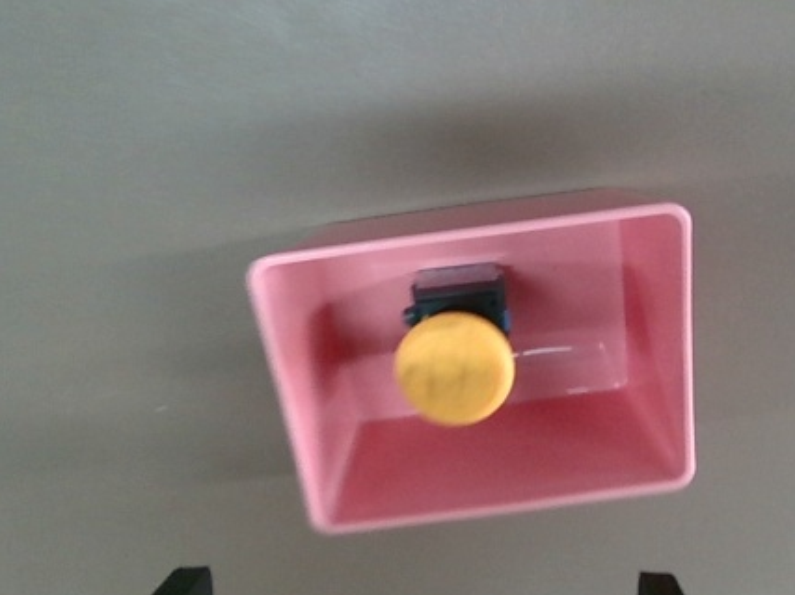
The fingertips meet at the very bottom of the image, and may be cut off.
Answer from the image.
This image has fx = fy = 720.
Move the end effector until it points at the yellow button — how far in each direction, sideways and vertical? Right by 4 millimeters / up by 38 millimeters.
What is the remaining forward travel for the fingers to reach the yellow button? ~77 millimeters.
